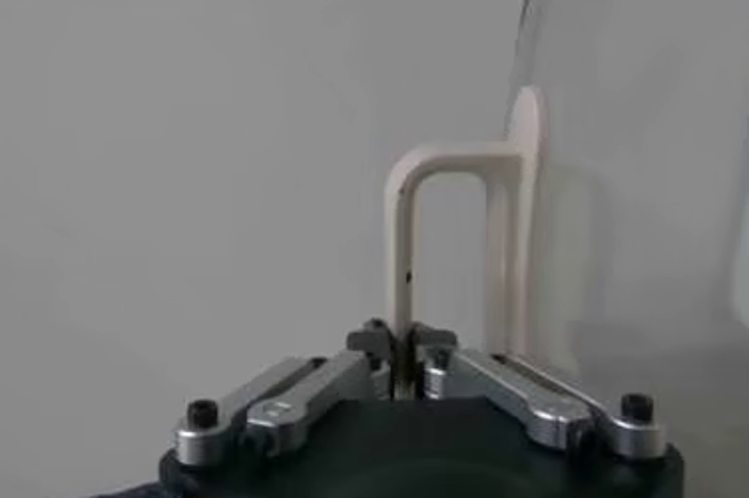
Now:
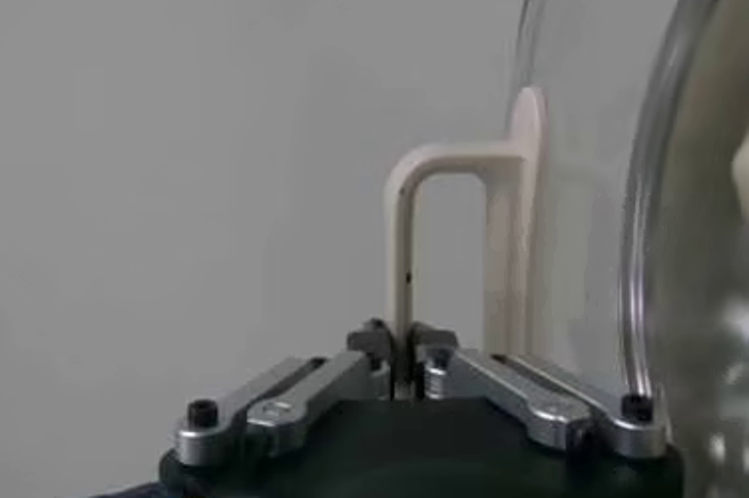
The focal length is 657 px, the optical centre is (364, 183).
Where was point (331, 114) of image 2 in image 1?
out of view
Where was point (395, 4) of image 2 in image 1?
out of view
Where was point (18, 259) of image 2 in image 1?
out of view
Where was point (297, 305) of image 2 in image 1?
out of view
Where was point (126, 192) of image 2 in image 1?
out of view
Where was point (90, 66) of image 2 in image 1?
out of view
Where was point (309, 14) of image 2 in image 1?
out of view
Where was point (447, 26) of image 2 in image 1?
out of view
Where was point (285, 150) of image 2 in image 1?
out of view
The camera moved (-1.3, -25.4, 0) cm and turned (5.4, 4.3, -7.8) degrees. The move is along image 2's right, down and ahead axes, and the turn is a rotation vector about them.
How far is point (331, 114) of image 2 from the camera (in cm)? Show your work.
In image 1: out of view, so can't triangulate
Estimated depth ≈ 53.0 cm
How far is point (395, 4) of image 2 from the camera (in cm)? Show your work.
In image 1: out of view, so can't triangulate
Estimated depth ≈ 50.7 cm
